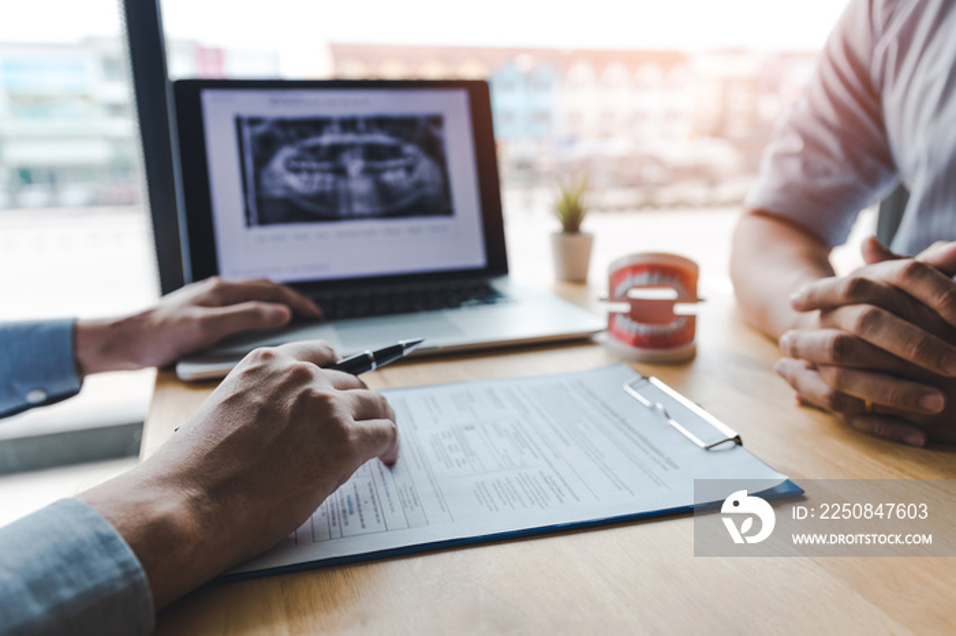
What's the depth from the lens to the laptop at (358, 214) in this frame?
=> Approx. 675 millimeters.
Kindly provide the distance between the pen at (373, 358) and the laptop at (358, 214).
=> Approx. 261 millimeters.
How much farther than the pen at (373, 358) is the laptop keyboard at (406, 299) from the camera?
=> Approx. 211 millimeters.
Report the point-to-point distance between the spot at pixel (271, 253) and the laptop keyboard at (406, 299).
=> Approx. 116 millimeters.
